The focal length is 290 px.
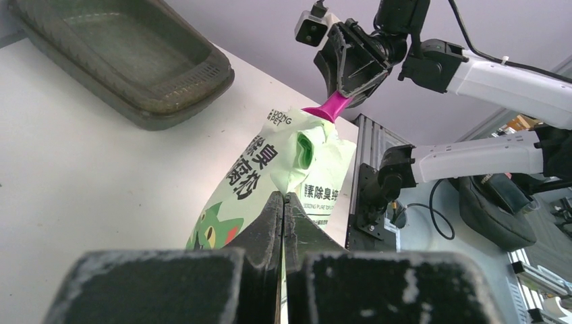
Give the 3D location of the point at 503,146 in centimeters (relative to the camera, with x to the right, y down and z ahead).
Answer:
(36.0, -2.7, 47.8)

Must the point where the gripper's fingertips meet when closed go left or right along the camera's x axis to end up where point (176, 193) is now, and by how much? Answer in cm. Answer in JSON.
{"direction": "left", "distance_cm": 18.2}

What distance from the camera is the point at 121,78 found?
1.518ft

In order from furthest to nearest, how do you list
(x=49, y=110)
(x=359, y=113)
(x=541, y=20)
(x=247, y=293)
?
(x=359, y=113) > (x=541, y=20) > (x=49, y=110) > (x=247, y=293)

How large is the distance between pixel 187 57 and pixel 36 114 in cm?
31.4

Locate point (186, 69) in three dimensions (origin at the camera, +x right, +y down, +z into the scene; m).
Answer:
(-0.231, -0.215, 0.660)

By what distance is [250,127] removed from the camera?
0.646 m

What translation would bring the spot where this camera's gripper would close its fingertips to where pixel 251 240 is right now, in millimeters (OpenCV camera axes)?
(-9, 5, -64)

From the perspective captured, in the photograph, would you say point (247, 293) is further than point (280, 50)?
No

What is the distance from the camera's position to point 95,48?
1.914 feet

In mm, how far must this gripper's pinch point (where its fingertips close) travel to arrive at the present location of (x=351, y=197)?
535

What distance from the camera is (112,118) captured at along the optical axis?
0.509 metres

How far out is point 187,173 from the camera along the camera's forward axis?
508 millimetres

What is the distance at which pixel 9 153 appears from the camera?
0.405 metres

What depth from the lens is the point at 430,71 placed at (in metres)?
0.456

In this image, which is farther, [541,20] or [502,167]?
[541,20]

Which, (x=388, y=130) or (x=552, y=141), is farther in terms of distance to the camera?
(x=388, y=130)

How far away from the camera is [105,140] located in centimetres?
47.9

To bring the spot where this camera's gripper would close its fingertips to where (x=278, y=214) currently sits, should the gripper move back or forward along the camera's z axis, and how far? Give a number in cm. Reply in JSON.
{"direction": "back", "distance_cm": 3.9}

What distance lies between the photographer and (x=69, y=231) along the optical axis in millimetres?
380

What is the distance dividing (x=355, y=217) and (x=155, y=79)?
1.682 feet

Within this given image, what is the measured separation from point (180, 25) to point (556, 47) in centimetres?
84.8

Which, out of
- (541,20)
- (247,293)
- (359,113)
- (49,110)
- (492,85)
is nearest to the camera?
(247,293)

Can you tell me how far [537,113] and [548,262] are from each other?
2.837 metres

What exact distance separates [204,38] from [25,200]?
439mm

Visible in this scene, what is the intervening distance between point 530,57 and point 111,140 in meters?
0.917

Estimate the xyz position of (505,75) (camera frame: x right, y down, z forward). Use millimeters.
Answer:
(320, -128, 420)
